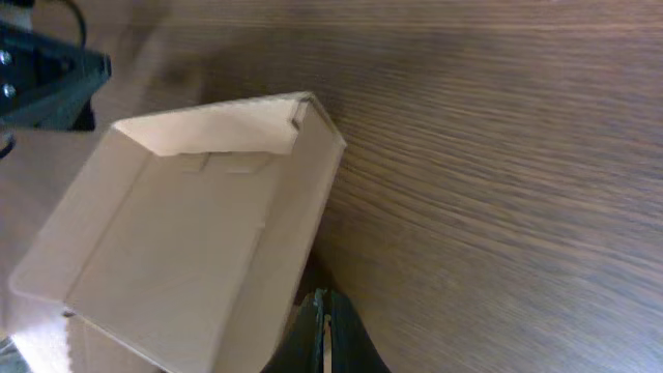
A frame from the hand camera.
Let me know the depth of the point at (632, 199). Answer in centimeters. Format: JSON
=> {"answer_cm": 13.8}
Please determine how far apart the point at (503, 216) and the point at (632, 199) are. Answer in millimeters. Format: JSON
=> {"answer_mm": 49}
